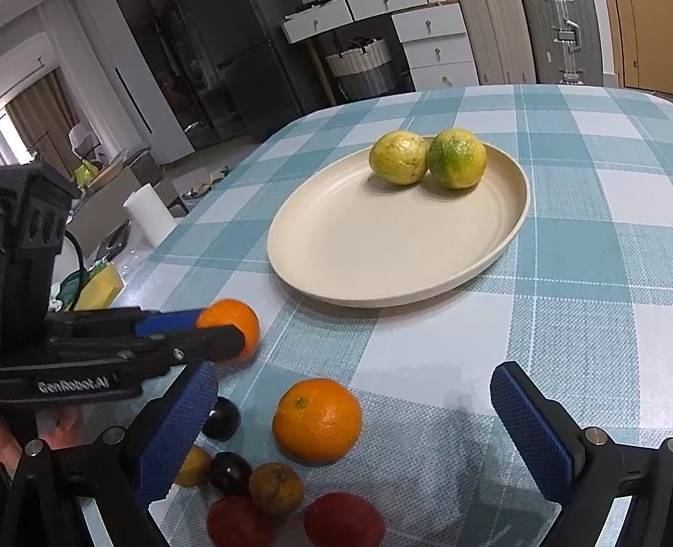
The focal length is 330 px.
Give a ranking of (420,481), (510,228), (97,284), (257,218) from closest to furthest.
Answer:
(420,481)
(510,228)
(257,218)
(97,284)

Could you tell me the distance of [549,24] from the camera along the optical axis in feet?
3.574

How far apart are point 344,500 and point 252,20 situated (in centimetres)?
222.6

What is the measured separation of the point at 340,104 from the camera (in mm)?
1976

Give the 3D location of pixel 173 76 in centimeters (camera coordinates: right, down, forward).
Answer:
(-137.9, -162.5, 217.6)

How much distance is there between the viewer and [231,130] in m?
2.440

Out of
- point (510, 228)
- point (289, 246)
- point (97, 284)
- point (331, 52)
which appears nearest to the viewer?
point (510, 228)

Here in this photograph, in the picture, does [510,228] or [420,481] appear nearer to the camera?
[420,481]

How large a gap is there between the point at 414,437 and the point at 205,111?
9.431 feet

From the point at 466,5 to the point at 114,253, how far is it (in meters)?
1.915

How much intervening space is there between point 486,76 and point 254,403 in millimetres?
1991

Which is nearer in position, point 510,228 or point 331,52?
point 510,228

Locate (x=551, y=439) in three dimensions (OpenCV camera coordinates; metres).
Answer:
(0.054, 0.043, 0.064)

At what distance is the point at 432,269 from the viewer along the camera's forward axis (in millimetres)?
208

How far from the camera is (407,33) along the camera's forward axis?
1475 millimetres

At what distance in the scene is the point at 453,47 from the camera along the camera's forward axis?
4.758ft

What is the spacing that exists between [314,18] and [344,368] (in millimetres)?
2011

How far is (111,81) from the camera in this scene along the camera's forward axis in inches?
92.03

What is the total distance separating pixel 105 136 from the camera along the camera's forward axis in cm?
255.4

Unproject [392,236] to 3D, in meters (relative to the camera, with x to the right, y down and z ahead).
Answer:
(0.042, -0.028, 0.248)

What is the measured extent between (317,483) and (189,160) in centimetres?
328.4

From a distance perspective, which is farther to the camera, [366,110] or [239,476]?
[366,110]

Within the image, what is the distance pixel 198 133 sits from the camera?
2.599 meters
